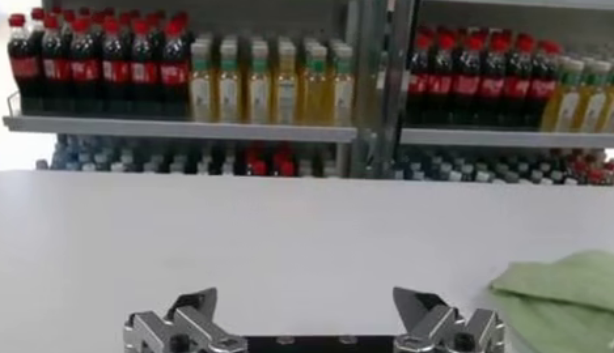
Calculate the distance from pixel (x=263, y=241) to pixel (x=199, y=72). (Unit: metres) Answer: 0.741 metres
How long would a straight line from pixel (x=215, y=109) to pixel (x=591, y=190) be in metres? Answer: 0.822 metres
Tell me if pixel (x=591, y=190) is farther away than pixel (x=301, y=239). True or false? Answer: true
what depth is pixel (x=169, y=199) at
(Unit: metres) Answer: 0.523 metres
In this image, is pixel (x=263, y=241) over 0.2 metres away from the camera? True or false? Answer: true
